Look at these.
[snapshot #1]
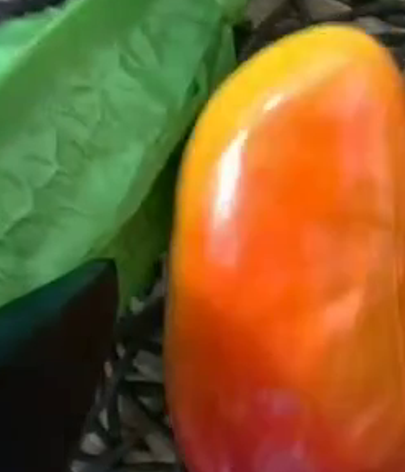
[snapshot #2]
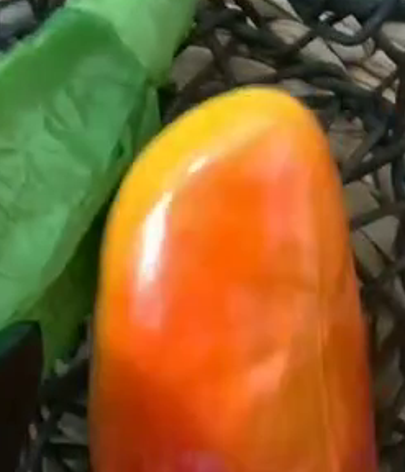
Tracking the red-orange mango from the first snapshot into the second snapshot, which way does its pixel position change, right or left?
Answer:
left
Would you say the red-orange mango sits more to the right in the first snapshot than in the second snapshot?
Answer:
yes
